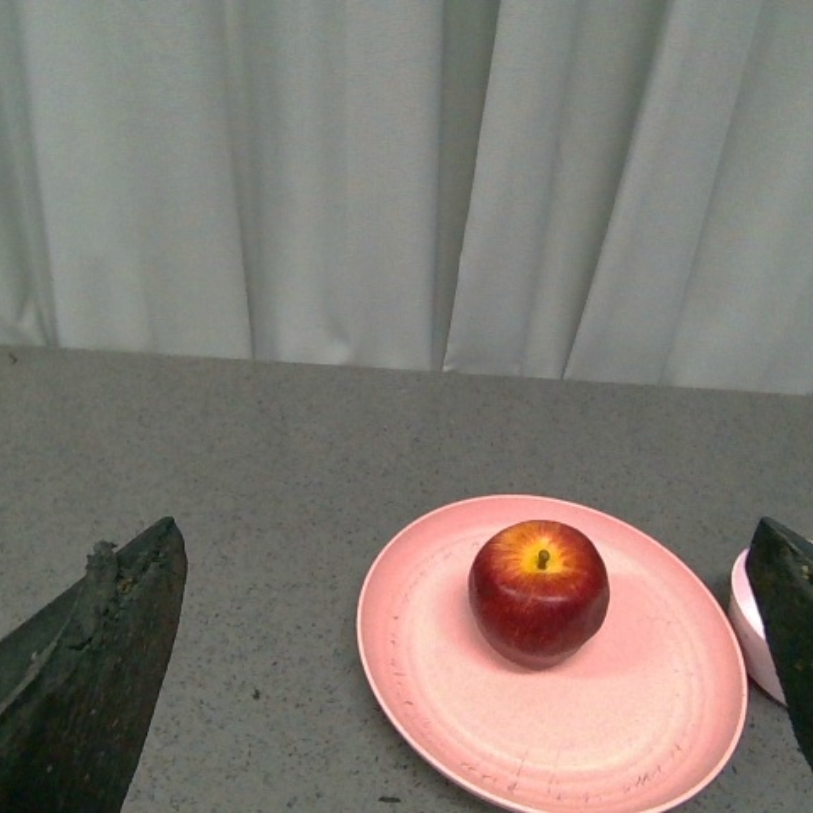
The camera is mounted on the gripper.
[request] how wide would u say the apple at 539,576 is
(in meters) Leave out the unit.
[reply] 0.081
